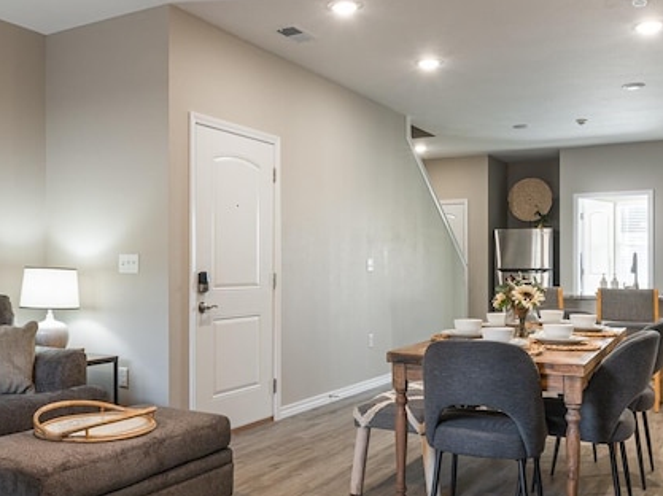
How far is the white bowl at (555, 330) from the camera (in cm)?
341.8
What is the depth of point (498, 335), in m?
3.213
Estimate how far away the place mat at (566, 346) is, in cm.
325.6
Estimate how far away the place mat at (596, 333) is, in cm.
383.1
